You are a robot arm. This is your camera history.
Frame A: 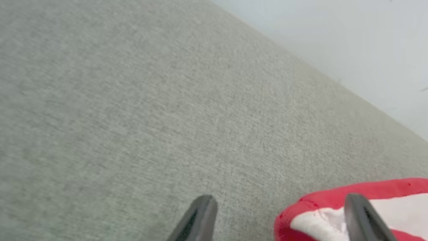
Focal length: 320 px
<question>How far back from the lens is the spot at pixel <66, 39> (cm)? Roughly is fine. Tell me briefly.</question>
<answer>18 centimetres, roughly.</answer>
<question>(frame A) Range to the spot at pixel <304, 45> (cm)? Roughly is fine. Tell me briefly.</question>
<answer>I'd estimate 48 centimetres.</answer>
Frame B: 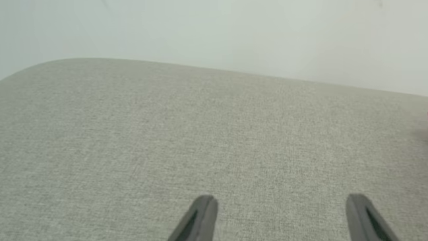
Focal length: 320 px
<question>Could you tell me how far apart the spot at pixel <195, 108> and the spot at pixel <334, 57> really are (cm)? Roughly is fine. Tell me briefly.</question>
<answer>The distance is about 35 centimetres.</answer>
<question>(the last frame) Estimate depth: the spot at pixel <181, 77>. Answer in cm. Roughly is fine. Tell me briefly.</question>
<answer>Close to 39 centimetres.</answer>
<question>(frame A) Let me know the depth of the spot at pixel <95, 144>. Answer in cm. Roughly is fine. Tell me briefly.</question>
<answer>Close to 15 centimetres.</answer>
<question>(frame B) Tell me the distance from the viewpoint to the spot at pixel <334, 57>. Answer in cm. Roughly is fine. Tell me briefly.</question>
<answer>It's 56 centimetres away.</answer>
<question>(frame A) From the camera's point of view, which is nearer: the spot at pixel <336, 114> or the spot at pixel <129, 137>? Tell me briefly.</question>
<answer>Closer: the spot at pixel <129, 137></answer>
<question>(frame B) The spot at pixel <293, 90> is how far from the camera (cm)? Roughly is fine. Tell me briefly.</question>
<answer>Estimated at 36 centimetres.</answer>
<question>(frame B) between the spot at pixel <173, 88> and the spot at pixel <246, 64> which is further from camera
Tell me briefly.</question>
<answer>The spot at pixel <246, 64> lies farther out.</answer>
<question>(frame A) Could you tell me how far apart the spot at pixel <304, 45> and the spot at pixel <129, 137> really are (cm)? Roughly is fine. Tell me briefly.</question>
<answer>Close to 39 centimetres.</answer>
